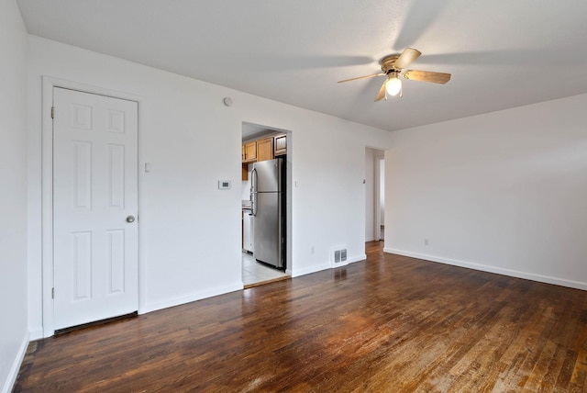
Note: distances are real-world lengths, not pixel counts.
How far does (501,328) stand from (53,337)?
3.91 meters

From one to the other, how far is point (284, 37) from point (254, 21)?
296 mm

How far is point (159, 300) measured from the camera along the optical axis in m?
2.87

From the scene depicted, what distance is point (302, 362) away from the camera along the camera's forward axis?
198 centimetres

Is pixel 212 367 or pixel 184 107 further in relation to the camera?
pixel 184 107

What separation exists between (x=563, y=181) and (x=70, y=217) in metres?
5.75

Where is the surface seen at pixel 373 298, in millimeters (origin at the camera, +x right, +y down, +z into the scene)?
(935, 1191, 3176)

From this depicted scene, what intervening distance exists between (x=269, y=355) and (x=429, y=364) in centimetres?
116

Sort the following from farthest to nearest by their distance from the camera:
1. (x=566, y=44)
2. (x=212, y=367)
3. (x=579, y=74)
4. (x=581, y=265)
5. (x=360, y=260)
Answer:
(x=360, y=260), (x=581, y=265), (x=579, y=74), (x=566, y=44), (x=212, y=367)

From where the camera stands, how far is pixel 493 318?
2691 mm

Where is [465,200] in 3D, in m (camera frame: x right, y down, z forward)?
(2.89, 0.07, 4.59)

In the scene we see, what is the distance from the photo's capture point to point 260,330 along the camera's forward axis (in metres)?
2.44

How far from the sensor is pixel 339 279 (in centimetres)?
390

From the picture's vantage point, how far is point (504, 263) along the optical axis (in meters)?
4.17

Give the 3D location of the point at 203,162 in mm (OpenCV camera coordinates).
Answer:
(-1042, -386, 3145)

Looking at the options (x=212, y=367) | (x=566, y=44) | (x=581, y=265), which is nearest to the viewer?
(x=212, y=367)

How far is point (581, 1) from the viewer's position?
1.79 m

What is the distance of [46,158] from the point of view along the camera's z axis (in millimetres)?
2275

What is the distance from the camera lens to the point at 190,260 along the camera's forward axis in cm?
307

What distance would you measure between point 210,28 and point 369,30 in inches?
49.0

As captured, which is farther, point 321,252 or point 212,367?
point 321,252

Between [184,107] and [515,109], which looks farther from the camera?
[515,109]

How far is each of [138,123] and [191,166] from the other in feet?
2.14
